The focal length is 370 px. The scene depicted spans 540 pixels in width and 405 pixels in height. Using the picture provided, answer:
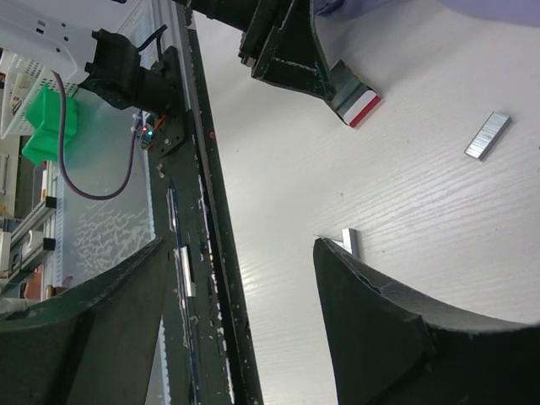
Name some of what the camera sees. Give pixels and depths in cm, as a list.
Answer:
- loose staples [488,136]: 29.2 cm

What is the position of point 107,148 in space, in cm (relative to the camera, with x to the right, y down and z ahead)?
(-33.3, -11.2, 72.3)

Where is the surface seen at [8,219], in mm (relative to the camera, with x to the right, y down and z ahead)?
(-2675, 175, 3517)

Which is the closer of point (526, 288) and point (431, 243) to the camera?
point (526, 288)

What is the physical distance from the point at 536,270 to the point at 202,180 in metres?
0.38

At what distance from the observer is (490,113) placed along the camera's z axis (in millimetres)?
297

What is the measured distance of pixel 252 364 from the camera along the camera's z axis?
406mm

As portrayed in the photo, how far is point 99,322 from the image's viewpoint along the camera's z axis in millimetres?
76

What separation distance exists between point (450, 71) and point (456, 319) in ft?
1.01

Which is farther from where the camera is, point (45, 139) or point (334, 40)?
point (45, 139)

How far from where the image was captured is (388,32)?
366 millimetres

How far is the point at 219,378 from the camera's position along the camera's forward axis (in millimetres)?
420

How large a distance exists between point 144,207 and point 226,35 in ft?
0.98

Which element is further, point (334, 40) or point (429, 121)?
point (334, 40)

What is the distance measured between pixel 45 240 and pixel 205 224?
0.54m

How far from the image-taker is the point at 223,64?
1.739ft

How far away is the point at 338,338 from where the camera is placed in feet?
0.37

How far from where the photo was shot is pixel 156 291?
125mm
